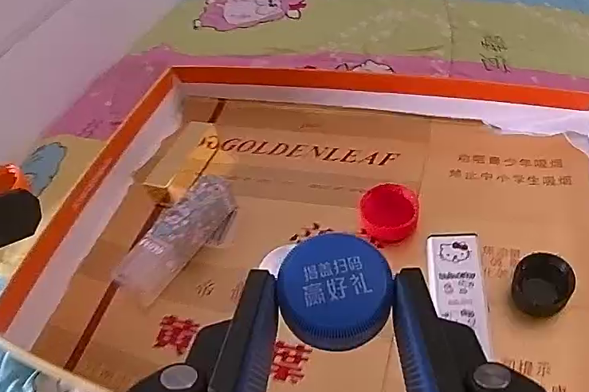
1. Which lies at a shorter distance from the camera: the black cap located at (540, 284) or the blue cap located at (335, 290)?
The blue cap.
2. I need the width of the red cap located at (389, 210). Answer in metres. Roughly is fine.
0.03 m.
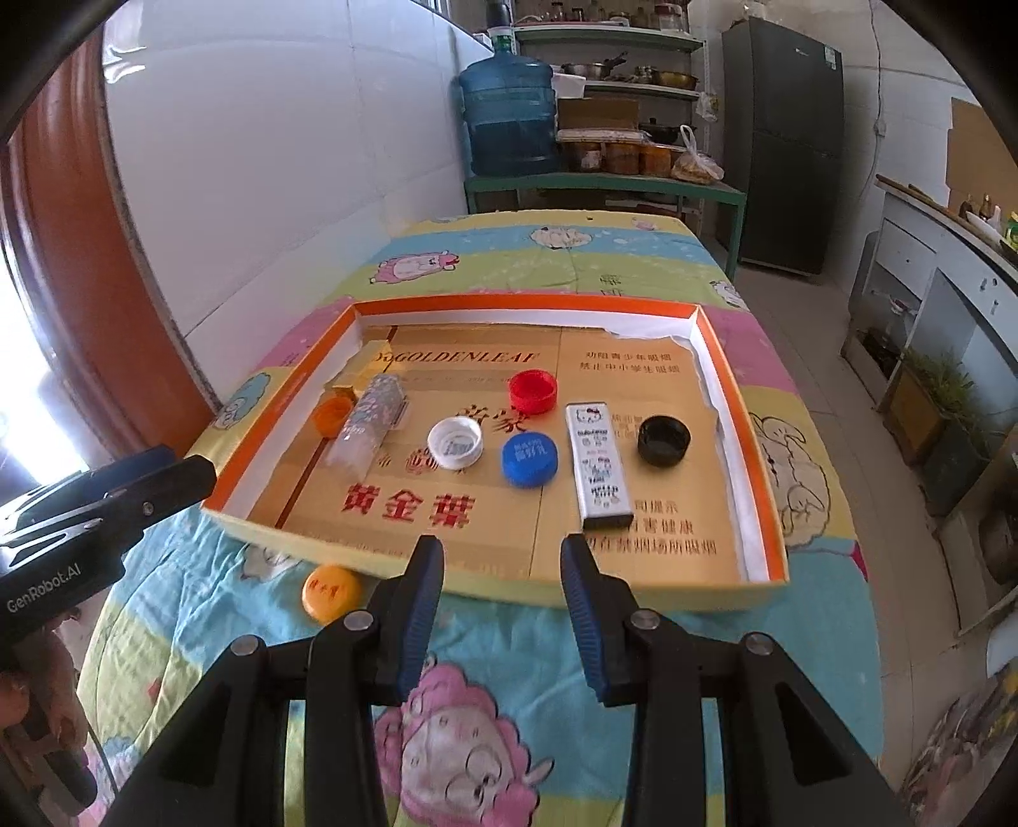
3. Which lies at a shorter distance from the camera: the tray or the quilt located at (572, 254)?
The tray.
